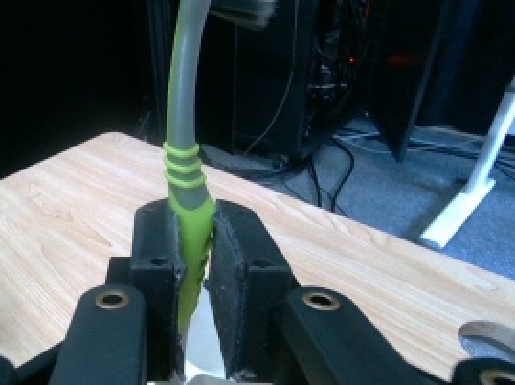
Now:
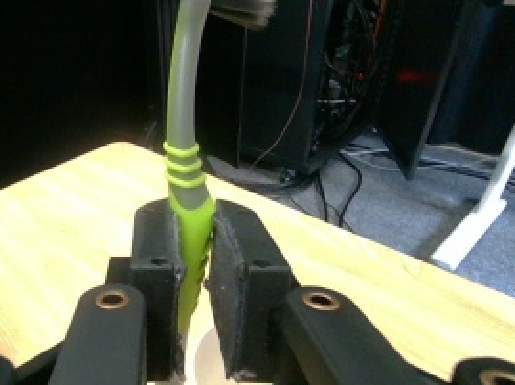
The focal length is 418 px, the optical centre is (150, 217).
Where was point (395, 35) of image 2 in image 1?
[384, 19]
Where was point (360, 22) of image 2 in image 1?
[350, 6]
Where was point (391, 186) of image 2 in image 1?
[383, 169]
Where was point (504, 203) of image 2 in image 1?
[492, 183]
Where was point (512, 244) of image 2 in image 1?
[499, 221]
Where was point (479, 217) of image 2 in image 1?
[468, 197]
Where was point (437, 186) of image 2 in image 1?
[427, 168]
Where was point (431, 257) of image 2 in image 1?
[421, 237]
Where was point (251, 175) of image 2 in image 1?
[245, 161]
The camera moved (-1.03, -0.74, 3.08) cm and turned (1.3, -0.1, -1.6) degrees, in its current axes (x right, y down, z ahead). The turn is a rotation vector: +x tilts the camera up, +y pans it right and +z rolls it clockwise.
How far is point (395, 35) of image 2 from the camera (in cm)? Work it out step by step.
In image 1: (384, 19)
Lens distortion: small
Without the rotation = (384, 19) rotated by (-1.3, 0.1, 1.6) degrees = (388, 37)
Parallax in x = 388 - 395 = -7 px, too small to triangulate
Depth ≈ 168.5 cm
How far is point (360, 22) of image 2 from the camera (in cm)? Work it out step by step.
In image 1: (350, 6)
Lens distortion: small
Without the rotation = (350, 6) rotated by (-1.3, 0.1, 1.6) degrees = (354, 23)
Parallax in x = 354 - 360 = -6 px, too small to triangulate
Depth ≈ 168.5 cm
